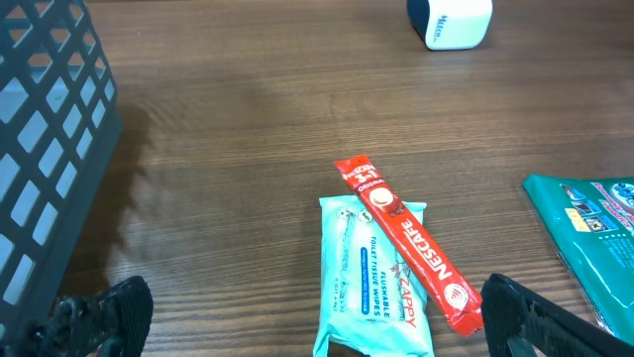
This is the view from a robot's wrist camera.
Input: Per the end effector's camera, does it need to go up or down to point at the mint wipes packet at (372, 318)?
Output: down
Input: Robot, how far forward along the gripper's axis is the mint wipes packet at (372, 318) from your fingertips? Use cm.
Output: 6.3
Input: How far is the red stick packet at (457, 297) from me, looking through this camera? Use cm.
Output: 19.8
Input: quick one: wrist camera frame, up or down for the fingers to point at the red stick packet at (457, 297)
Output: down
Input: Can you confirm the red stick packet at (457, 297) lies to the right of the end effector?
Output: yes
